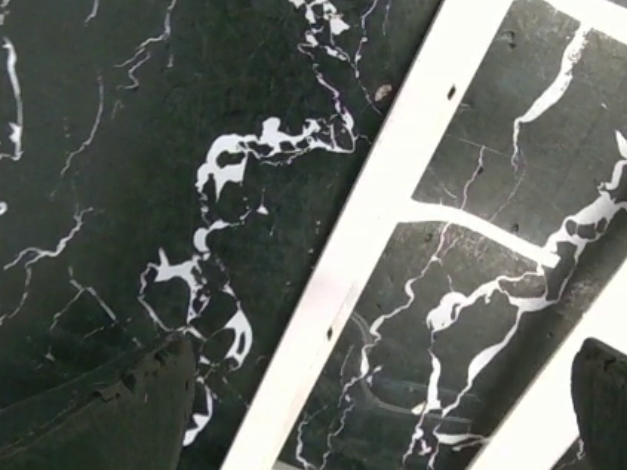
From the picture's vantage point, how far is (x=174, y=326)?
28.0 cm

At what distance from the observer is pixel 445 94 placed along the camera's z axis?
0.751ft

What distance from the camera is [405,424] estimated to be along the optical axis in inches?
11.12

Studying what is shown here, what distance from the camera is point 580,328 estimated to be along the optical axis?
254 millimetres

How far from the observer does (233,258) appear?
0.871ft

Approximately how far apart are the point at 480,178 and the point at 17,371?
0.220 m

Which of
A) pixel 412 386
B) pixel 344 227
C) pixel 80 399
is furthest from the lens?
pixel 412 386

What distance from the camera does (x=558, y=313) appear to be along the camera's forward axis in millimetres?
255

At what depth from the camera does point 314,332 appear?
25.5cm

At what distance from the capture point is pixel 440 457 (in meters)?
0.286

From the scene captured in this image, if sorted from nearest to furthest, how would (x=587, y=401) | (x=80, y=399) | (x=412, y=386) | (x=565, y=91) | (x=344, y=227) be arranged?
(x=80, y=399)
(x=587, y=401)
(x=565, y=91)
(x=344, y=227)
(x=412, y=386)

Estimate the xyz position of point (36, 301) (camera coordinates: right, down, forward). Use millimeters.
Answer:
(-116, 29, 285)

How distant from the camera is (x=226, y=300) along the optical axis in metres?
0.273

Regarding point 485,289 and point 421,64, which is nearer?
point 421,64

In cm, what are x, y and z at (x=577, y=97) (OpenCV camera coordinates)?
(9.6, -5.0, 22.5)

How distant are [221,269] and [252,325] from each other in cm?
2.8

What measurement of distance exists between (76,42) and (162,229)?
0.243 ft

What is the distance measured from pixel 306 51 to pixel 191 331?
12.6 cm

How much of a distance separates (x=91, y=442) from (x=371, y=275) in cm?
16.9

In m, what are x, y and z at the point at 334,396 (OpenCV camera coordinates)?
(0.010, 0.072, 0.282)

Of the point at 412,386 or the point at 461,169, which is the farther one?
the point at 412,386

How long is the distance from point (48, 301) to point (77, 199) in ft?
0.164
